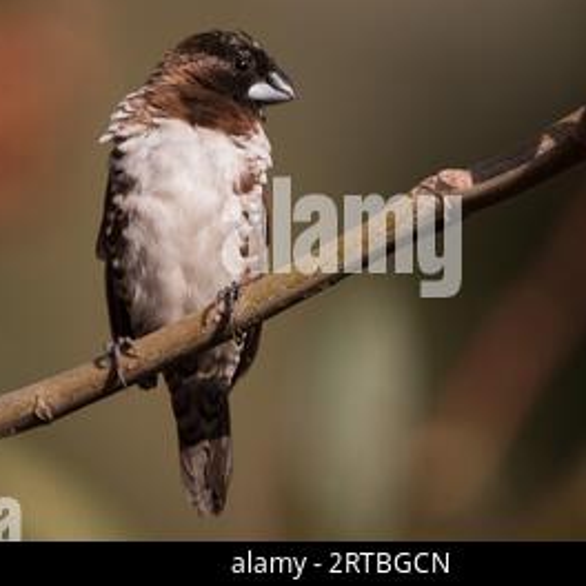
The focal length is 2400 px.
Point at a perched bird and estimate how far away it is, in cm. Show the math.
Position in the image: (194, 227)
Endpoints: (198, 36), (198, 511)
Apparent size = 511 − 36 = 475 px
Real size ≈ 9.4 cm
Distance from the camera = focal length × real size ÷ apparent size = 2400 × 9.4 ÷ 475 = 47.5 cm
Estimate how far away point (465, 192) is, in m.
0.312
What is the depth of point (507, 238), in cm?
36.0
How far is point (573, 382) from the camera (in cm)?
35.5
